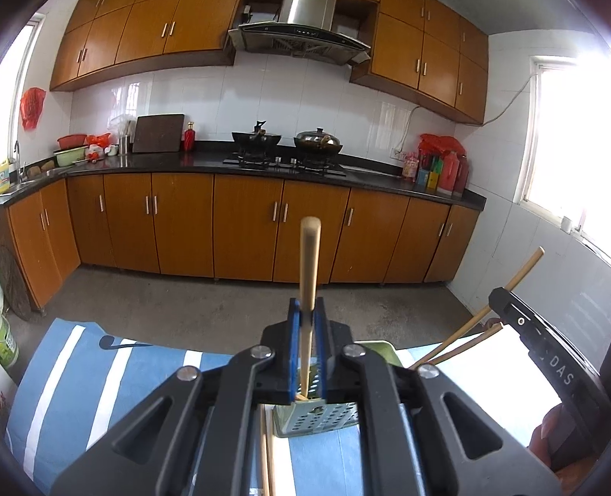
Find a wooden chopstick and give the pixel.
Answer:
(309, 265)

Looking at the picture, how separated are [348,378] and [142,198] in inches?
56.68

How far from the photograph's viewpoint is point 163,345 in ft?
3.14

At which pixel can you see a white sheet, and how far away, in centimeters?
(482, 375), 35.6 centimeters

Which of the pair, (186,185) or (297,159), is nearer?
(186,185)

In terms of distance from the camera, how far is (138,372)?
27.1cm

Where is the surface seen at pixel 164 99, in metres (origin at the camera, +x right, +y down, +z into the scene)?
(-1.066, -1.121, 1.312)

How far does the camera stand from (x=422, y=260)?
1628mm

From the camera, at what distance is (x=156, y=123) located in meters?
1.33

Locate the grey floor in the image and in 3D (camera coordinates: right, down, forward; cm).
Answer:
[190,304], at (-67.3, 33.2, 125.5)

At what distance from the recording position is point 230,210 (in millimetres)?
1248

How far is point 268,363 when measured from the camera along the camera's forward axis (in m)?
0.07

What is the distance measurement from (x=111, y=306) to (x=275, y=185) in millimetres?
1220

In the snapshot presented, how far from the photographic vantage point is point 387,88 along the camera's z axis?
139.3 cm

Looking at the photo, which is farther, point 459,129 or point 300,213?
point 459,129

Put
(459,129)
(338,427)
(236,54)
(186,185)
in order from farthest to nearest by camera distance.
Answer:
(459,129)
(236,54)
(186,185)
(338,427)

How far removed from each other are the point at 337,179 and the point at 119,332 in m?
1.46

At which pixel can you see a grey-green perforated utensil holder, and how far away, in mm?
(318, 419), 225 mm

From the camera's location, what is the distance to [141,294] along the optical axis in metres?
1.21

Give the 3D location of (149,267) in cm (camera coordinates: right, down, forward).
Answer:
(-101.6, 12.5, 132.0)

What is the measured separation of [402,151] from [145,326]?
2.22 metres
